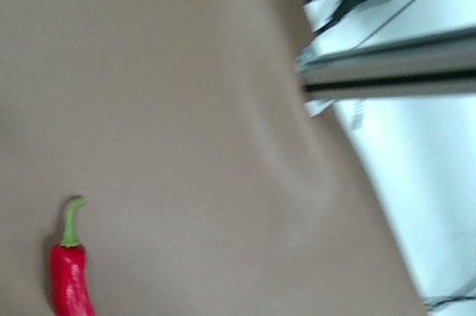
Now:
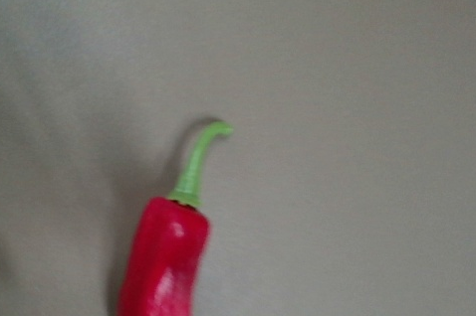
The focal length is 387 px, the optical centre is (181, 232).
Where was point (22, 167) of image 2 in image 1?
out of view
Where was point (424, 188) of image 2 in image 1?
[205, 194]
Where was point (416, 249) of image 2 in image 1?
[212, 226]
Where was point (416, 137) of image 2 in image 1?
[191, 170]
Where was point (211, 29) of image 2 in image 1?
[59, 153]
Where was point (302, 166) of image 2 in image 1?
[131, 204]
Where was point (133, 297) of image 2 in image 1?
[57, 296]
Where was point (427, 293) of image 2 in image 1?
[227, 246]
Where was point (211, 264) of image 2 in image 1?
[97, 266]
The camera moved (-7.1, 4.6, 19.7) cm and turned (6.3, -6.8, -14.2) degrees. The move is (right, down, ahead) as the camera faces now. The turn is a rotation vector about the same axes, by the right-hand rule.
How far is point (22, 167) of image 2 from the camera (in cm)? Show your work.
Match in image 1: out of view, so can't triangulate
Estimated depth ≈ 18.9 cm
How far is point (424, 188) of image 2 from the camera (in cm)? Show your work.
Match in image 1: (205, 194)
Lens distortion: small
Without the rotation = (205, 194) rotated by (-6.3, 6.8, 14.2) degrees = (255, 249)
Parallax in x = 255 − 424 = -169 px
Pixels from centre = 255 − 181 = 74 px
Depth = (focal length × move right − pixels from centre × move ahead) ÷ parallax = (387 × (-7.1) − 74 × 19.7) ÷ (-169) = (-2747.7 − 1457.8) ÷ (-169) = -4205.5 ÷ (-169) = 24.9 cm
